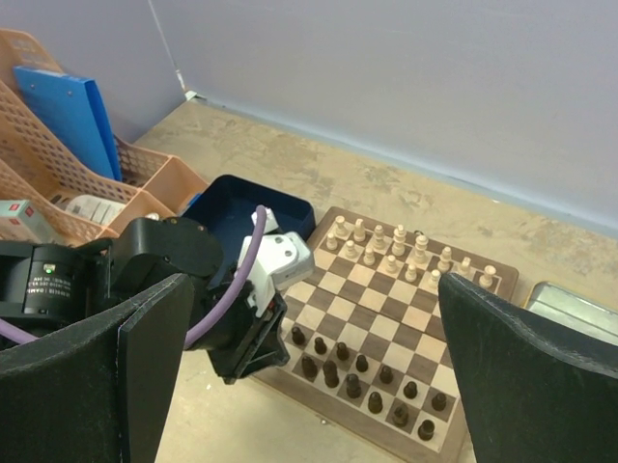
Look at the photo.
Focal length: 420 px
[request] Can you tell how far the point at (455,395) is from the camera?
A. 26.4 cm
B. 46.5 cm
[reply] B
[request] please estimate depth for the point at (513,204)
A. 157.8 cm
B. 66.0 cm
C. 42.6 cm
D. 102.0 cm
[reply] B
[request] Camera distance of the point at (255,354)?
A. 43.2 cm
B. 91.7 cm
[reply] A
[request] I want the one farther from the camera, the point at (178,122) or the point at (580,153).
A. the point at (580,153)
B. the point at (178,122)
[reply] B
[request] How far does the point at (367,46) lie from the point of view of this shot?
A. 33.3 cm
B. 64.5 cm
[reply] B
[request] Please report the distance between the lens and the point at (37,52).
A. 122.0 cm
B. 64.1 cm
[reply] B
[request] In the actual world, the point at (37,52) is how far from the point at (513,204)?
A. 40.1 cm
B. 77.0 cm
[reply] B
[request] Find the distance between the point at (255,354) and the point at (367,46).
A. 48.6 cm
B. 198.8 cm
C. 98.2 cm
D. 24.0 cm
[reply] A
